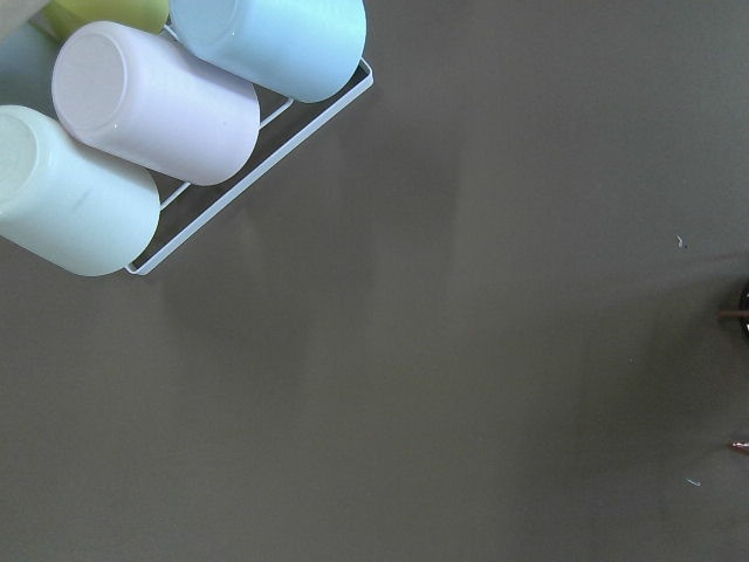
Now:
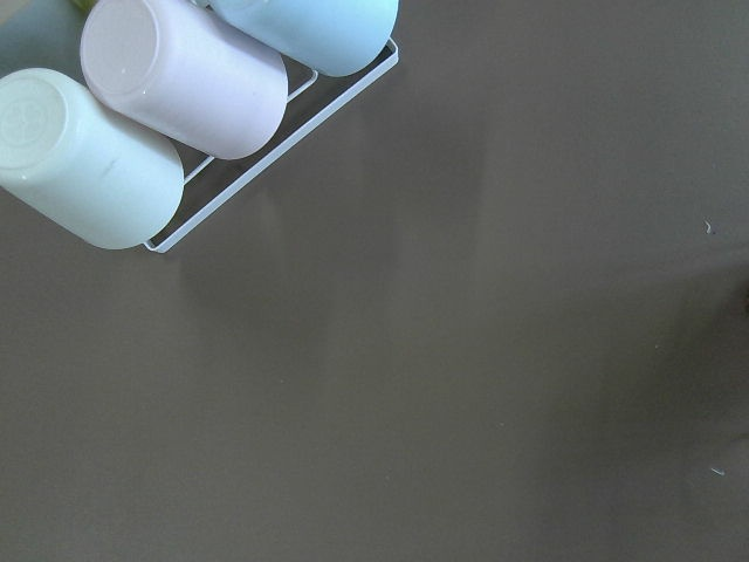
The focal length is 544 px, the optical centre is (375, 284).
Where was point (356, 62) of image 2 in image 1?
[329, 88]
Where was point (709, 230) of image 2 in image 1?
[681, 244]
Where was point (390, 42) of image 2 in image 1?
[363, 65]
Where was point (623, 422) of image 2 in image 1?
[599, 434]
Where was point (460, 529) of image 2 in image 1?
[441, 544]
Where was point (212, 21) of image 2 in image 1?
[181, 56]
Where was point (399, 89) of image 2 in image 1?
[374, 110]
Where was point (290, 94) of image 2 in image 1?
[263, 120]
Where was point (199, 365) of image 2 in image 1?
[181, 386]
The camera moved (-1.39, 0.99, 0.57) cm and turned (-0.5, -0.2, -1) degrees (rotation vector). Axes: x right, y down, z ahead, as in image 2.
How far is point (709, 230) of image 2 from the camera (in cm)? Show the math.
Match in image 1: (681, 244)
Lens distortion: small
Corrected for the turn = (681, 244) rotated by (0.5, 0.2, 1) degrees = (684, 245)
Shift in x = 684 - 709 = -25 px
Pixels from centre = 684 - 375 = 309 px
Depth = (focal length * move right - pixels from centre * move ahead) / shift = (544 * (-1.39) - 309 * 0.57) / (-25) = (-756.16 - 176.13) / (-25) = -932.29 / (-25) = 37.3 cm
